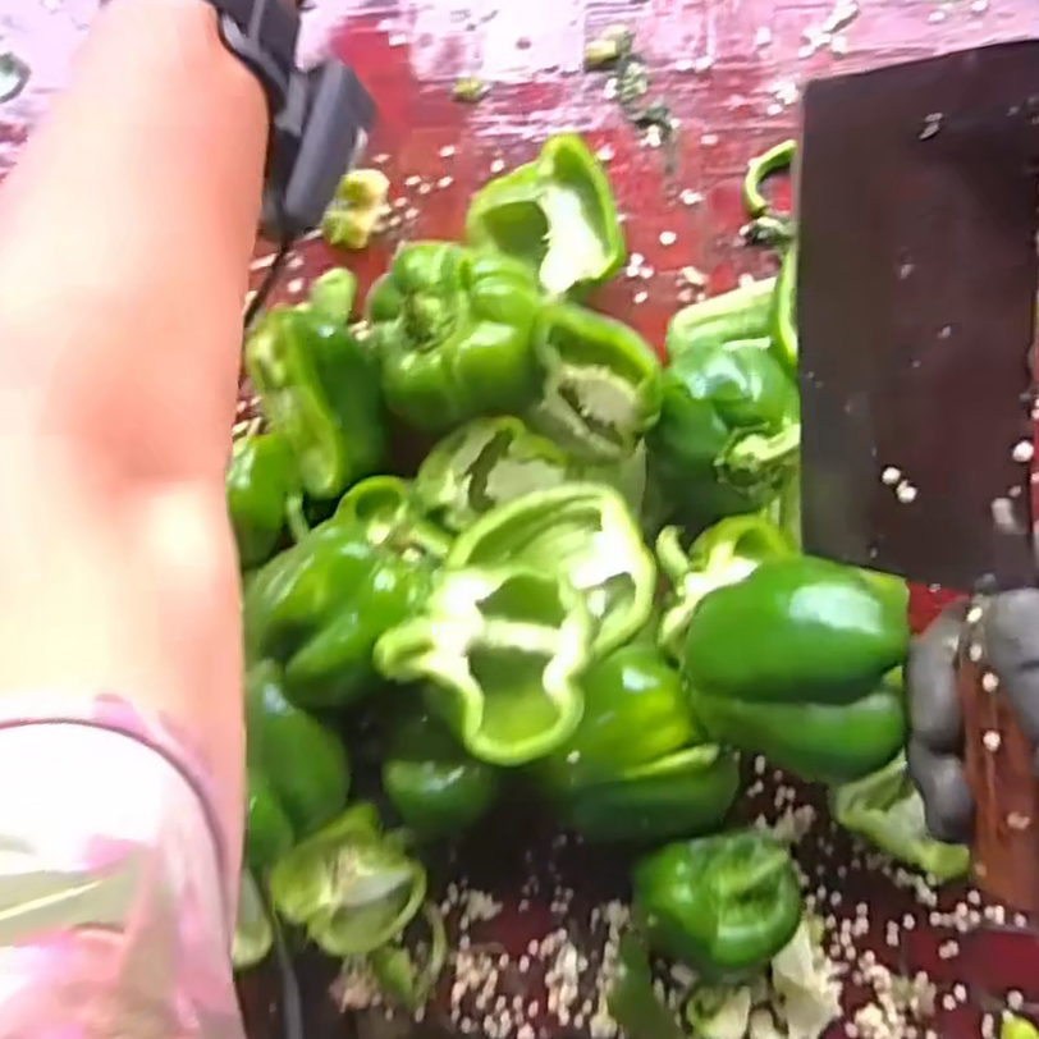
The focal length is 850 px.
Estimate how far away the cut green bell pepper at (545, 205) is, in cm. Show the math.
Edge pixels: (468, 241), (591, 151)
True size ≈ 7.1 cm
Size in the image = √((591 - 468)² + (241 - 151)²) = 152 px
Depth = focal length · true size / size in the image = 850 · 7.1 / 152 = 39.7 cm
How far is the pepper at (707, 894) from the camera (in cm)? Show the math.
Edge pixels: (633, 902), (803, 902)
True size ≈ 7.0 cm
Size in the image = 803 - 633 = 170 px
Depth = focal length · true size / size in the image = 850 · 7.0 / 170 = 35.0 cm
